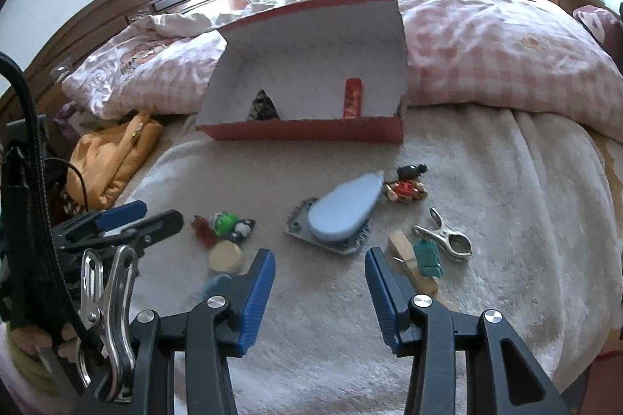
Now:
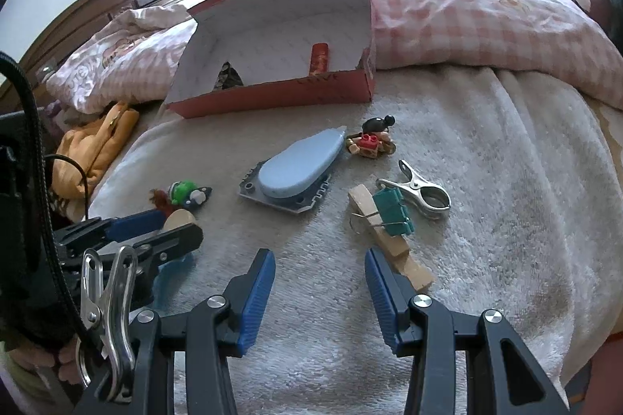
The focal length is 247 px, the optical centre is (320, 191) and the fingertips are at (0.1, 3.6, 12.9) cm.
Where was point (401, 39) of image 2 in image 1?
[430, 78]
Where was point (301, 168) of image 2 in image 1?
[348, 214]
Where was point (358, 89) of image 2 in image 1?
[393, 133]
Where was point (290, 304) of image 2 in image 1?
[338, 332]
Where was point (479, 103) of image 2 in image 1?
[498, 149]
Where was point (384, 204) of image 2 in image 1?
[421, 251]
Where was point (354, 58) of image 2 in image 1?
[388, 98]
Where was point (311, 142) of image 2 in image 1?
[354, 187]
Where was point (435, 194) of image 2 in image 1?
[459, 239]
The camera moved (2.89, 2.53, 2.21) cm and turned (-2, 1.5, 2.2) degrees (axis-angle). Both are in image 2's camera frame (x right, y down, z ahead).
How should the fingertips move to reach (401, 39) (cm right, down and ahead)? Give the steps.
In image 1: (430, 78)
Lens distortion: too large to triangulate
Estimated depth ≈ 24.4 cm
Right of the camera ≈ 9.7 cm
Down from the camera ≈ -18.2 cm
Offset = (right, down, depth) − fingertips = (9.7, -18.2, 24.4) − (0.1, 3.6, 12.9) = (9.6, -21.8, 11.5) cm
If I closed now, would that point be between the fingertips? no
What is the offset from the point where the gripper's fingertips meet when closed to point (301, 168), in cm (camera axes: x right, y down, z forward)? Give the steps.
In image 1: (348, 214)
Lens distortion: small
Without the rotation = (348, 214) rotated by (2, -1.5, -2.2) degrees = (342, 204)
Shift in x = 342 − 301 = 41 px
Pixels from centre = 342 − 320 = 22 px
Depth = (focal length × move right − pixels from centre × move ahead) / shift = (247 × 2.89 − 22 × 2.21) / 41 = (713.83 − 48.62) / 41 = 665.21 / 41 = 16.2 cm
Right of the camera = (x − centre x) × depth / focal length = (301 − 320) × 16.2 / 247 = -1.2 cm
Down from the camera = (y − centre y) × depth / focal length = (168 − 191) × 16.2 / 247 = -1.5 cm
Offset = (right, down, depth) − fingertips = (-1.2, -1.5, 16.2) − (0.1, 3.6, 12.9) = (-1.3, -5.1, 3.3) cm
If I closed now, would that point be between the fingertips? no
